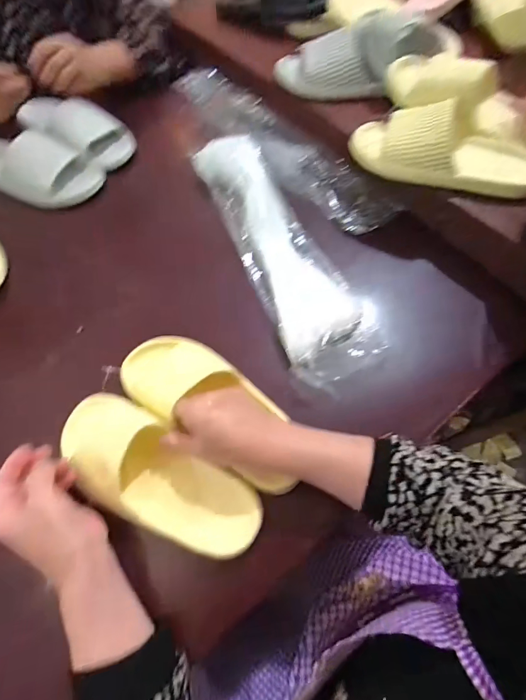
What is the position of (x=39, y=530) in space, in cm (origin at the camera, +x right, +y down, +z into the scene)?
(-19.2, 15.5, 31.3)

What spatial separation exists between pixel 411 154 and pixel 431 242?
132 mm

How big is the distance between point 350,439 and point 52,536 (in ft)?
0.93

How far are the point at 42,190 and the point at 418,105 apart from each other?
616mm

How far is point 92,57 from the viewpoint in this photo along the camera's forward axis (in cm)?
66.3

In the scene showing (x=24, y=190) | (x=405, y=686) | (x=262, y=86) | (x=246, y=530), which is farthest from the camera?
(x=262, y=86)

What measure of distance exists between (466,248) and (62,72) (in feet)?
2.45

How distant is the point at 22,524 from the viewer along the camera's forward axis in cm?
31.4

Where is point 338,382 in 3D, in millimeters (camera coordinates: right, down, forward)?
(96, 42, 467)

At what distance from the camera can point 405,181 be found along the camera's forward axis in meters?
0.54

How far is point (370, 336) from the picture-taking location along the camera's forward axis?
0.50 m

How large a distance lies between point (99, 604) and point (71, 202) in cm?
61.7

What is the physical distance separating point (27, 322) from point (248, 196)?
39.0 cm

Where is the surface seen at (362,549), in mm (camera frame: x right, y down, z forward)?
(150, 300, 549)

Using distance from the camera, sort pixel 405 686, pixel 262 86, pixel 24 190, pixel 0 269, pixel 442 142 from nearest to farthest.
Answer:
pixel 405 686 < pixel 442 142 < pixel 0 269 < pixel 24 190 < pixel 262 86

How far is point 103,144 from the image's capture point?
0.68 m

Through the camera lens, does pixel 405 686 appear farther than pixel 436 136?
No

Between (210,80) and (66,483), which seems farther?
(210,80)

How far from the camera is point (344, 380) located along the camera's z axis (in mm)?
469

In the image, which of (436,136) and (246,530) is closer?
(246,530)

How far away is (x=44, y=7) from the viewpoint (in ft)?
2.49

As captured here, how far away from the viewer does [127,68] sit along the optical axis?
2.354 ft

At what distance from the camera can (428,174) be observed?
0.52m
